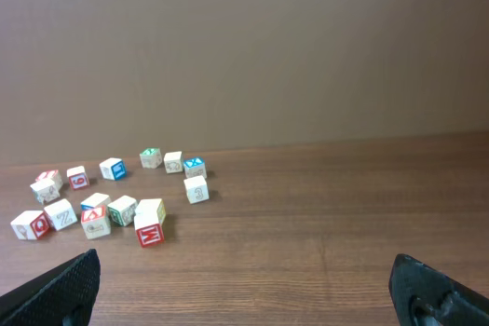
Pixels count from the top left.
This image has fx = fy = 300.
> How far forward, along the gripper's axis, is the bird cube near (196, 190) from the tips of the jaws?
32.5 centimetres
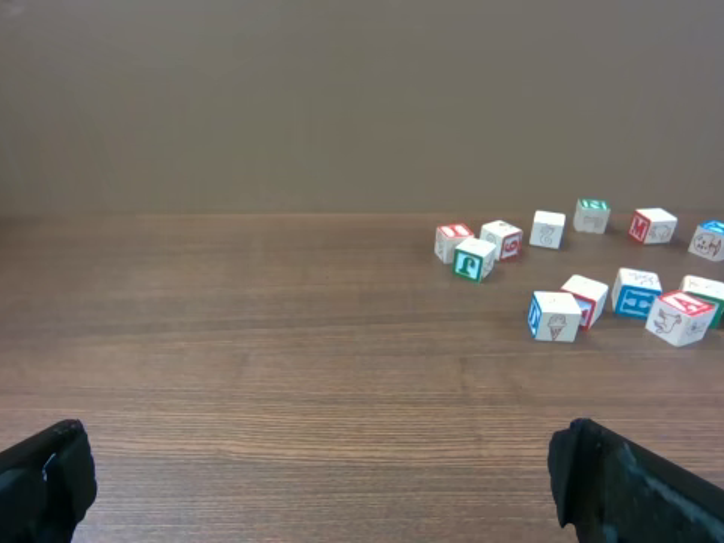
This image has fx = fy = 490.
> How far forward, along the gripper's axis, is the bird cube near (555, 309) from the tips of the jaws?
25.7 centimetres
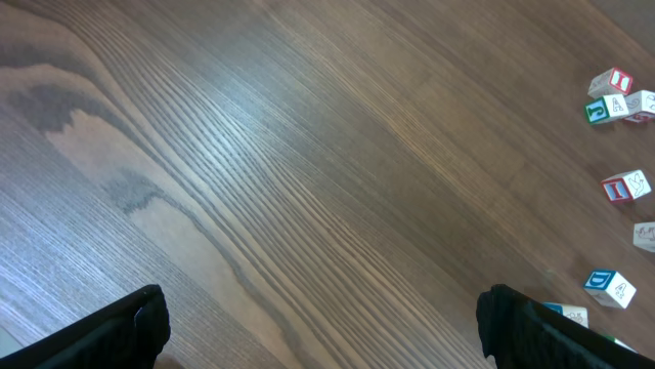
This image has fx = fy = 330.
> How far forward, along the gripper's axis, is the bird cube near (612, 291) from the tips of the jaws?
20.8 centimetres
